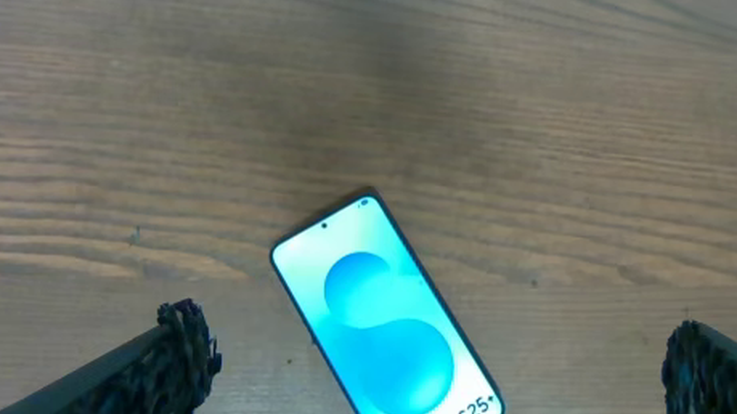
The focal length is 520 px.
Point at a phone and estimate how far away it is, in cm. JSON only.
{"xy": [397, 350], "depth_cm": 30.7}
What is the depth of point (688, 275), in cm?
36.6
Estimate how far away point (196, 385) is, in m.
0.095
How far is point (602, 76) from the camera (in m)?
0.405
